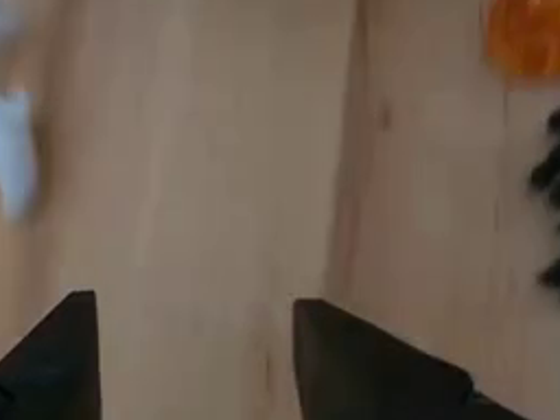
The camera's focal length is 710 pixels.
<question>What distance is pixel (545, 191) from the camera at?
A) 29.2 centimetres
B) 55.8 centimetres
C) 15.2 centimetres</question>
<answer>C</answer>
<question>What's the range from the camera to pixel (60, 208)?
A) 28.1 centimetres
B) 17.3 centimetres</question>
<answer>B</answer>
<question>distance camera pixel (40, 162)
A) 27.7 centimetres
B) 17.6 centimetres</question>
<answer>B</answer>
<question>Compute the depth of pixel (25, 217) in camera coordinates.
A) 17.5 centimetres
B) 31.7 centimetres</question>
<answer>A</answer>
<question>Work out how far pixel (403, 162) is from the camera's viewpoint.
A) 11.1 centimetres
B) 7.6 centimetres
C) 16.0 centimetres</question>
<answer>C</answer>
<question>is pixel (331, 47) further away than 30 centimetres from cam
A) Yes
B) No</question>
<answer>B</answer>
